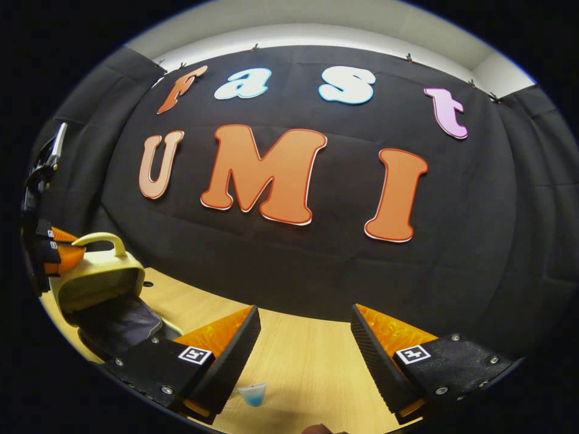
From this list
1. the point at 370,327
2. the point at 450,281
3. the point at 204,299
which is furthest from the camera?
the point at 204,299

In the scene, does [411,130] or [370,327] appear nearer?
[370,327]

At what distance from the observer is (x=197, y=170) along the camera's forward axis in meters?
0.58

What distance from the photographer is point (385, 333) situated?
86 mm

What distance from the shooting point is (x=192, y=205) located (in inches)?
23.11

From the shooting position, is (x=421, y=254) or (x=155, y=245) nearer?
(x=421, y=254)

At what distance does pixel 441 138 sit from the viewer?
1.429 ft

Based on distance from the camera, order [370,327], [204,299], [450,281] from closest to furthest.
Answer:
1. [370,327]
2. [450,281]
3. [204,299]

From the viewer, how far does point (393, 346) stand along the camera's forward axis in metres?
0.07

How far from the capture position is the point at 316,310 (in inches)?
22.76

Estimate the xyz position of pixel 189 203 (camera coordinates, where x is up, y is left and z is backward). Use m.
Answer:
(0.053, 0.333, -0.589)

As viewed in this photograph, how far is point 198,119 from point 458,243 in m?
1.04

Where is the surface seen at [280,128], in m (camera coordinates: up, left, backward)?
(0.303, 0.033, -0.532)

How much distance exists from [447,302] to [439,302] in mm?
38

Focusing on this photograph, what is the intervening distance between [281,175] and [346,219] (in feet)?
0.72

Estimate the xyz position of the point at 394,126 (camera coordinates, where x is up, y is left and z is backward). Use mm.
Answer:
(319, -310, -470)

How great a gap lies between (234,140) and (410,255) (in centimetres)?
66.6

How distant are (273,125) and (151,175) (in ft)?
1.74

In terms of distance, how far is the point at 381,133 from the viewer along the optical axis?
0.48 meters

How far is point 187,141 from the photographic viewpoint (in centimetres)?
58.9

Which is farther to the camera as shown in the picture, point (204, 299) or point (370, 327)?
point (204, 299)

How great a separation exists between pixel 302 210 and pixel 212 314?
47.3cm

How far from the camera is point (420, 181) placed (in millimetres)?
465
